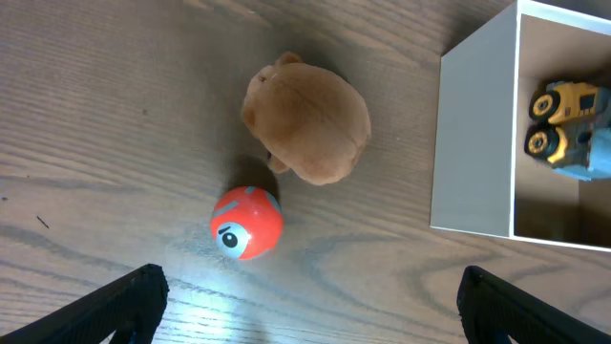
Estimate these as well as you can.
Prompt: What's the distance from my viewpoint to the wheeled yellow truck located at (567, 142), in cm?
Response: 30.7 centimeters

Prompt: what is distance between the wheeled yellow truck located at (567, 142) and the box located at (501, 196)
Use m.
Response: 0.153 meters

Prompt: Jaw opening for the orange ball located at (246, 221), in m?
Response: 0.055 meters

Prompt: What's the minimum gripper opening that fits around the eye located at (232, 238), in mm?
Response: 23 millimeters

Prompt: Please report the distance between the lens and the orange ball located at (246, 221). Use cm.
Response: 22.9 centimeters

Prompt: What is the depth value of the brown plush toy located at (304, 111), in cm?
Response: 22.5 centimeters

